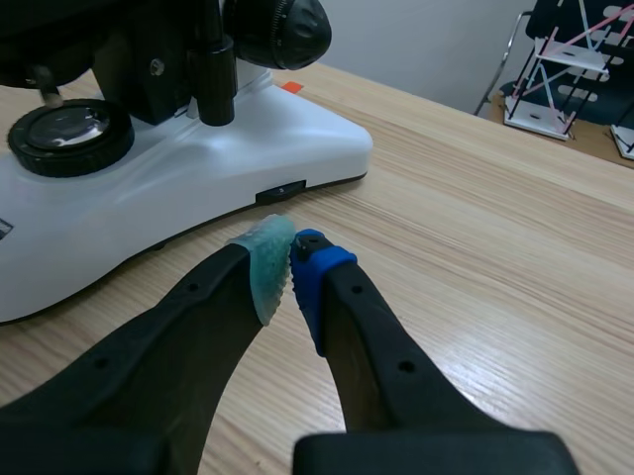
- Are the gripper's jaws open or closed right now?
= Closed, tips together
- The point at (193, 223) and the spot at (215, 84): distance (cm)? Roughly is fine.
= 10
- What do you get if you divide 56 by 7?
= Dividing 56 by 7 gives 8.
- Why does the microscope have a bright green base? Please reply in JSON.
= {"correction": "The microscope's base is white, not bright green."}
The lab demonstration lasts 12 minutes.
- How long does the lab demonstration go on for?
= 12 minutes
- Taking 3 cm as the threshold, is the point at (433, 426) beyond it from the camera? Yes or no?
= Yes
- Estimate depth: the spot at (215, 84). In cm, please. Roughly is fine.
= 21
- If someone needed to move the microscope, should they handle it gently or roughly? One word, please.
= Gently
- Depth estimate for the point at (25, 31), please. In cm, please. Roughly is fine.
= 15
